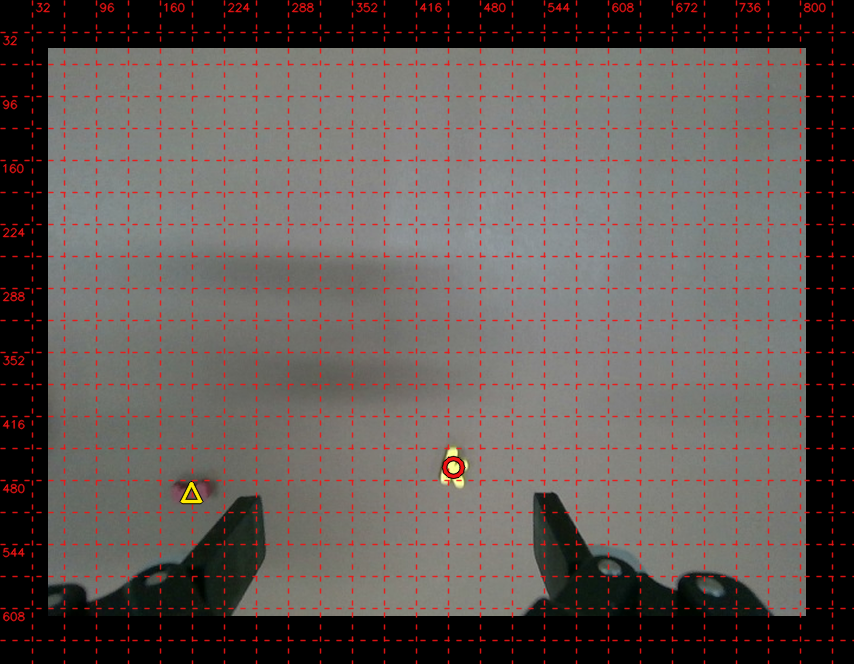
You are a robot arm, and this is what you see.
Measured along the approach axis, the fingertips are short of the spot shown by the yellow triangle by 23cm.
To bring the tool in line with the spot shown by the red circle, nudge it right.
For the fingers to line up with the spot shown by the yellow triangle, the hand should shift 20cm left.
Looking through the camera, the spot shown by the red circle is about 40cm away.
